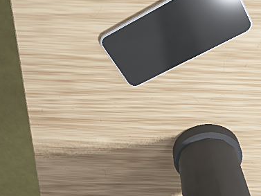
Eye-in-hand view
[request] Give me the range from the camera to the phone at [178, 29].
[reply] Approximately 37.4cm.
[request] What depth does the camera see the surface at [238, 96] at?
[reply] 42.9cm.
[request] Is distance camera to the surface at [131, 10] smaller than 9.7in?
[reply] Nope.
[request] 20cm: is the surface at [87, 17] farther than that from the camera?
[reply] Yep.
